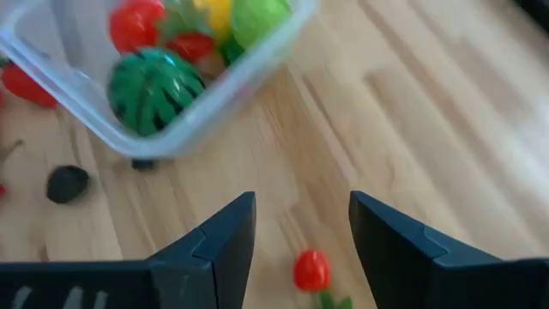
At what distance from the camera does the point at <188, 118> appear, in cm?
roughly 15.4cm
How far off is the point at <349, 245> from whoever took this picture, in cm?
roughly 19.5cm
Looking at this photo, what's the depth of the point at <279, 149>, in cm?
roughly 21.8cm
